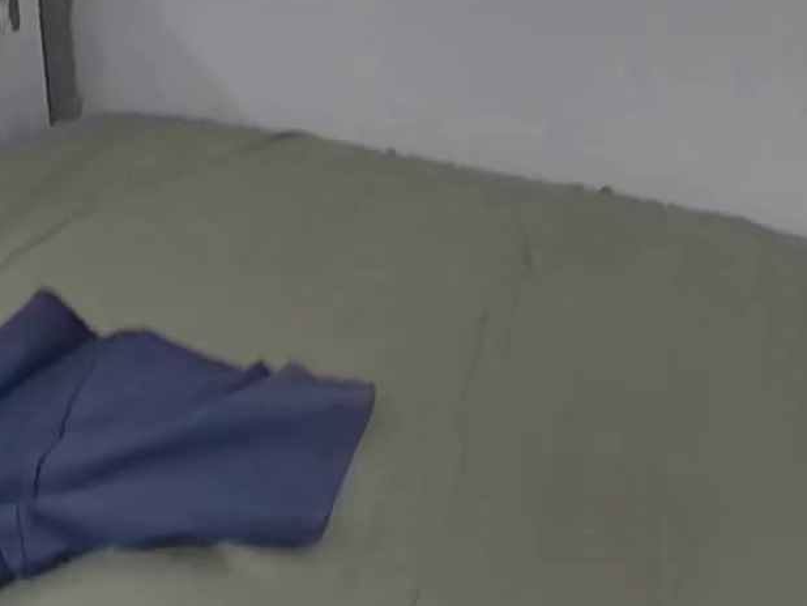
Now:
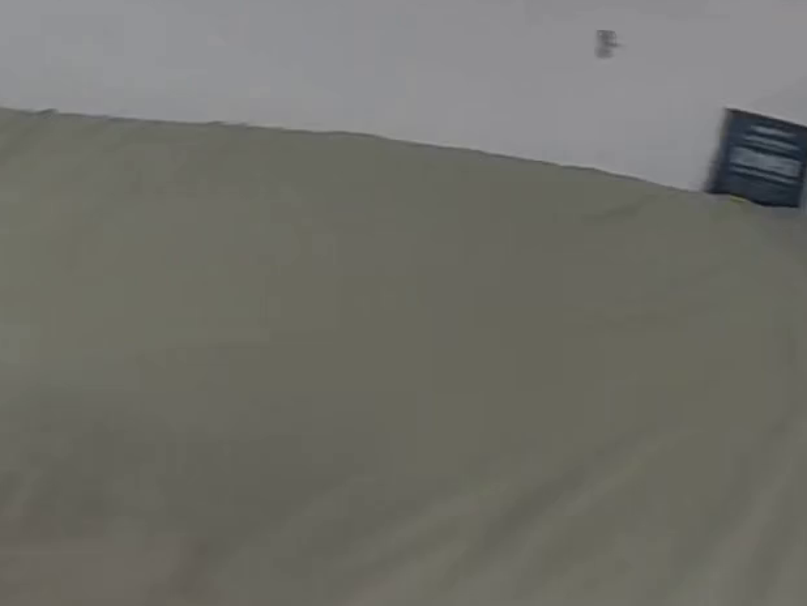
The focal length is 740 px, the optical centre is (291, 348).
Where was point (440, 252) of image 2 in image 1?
out of view
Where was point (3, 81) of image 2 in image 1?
[327, 111]
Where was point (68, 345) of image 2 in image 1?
[553, 475]
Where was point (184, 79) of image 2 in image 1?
[539, 133]
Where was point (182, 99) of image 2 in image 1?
[534, 155]
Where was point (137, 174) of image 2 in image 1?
[532, 242]
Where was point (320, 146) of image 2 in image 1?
[710, 231]
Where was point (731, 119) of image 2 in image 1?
out of view
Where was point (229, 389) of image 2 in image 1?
[765, 559]
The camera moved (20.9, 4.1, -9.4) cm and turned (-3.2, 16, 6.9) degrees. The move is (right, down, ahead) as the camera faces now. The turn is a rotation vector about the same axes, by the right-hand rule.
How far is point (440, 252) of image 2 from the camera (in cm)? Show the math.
Same point in image 1: out of view, so can't triangulate
Estimated depth ~ 71.7 cm
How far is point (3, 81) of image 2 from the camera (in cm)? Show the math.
Same point in image 1: (327, 111)
Lens distortion: too large to triangulate
Estimated depth ~ 125.2 cm
